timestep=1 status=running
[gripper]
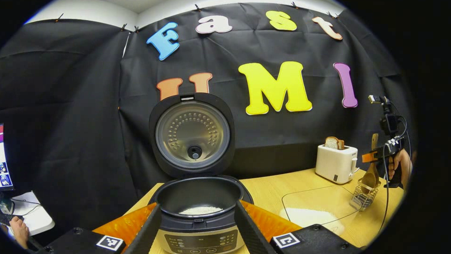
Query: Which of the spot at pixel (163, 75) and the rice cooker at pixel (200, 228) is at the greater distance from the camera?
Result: The spot at pixel (163, 75)
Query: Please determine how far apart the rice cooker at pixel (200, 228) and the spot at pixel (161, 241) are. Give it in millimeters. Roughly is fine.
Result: 93 mm
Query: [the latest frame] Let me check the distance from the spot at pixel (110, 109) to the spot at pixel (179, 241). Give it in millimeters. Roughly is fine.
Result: 852 mm
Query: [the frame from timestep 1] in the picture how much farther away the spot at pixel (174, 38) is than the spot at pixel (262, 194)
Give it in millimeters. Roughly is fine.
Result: 258 mm
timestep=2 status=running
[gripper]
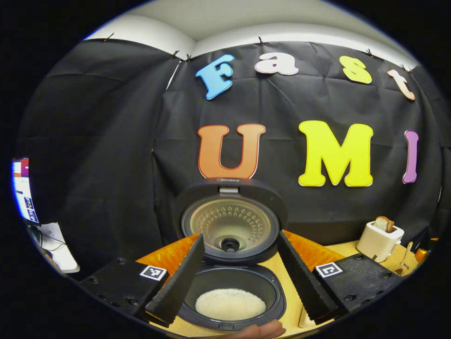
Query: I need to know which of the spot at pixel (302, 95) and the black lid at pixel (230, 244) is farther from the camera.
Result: The spot at pixel (302, 95)
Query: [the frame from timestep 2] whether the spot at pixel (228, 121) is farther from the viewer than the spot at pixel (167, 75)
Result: No
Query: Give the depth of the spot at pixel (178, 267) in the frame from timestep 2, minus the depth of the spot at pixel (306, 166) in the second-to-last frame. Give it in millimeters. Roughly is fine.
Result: -609 mm
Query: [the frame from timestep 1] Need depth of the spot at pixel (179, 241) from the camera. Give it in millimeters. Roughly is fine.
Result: 158 mm
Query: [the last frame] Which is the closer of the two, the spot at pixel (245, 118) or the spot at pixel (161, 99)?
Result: The spot at pixel (245, 118)
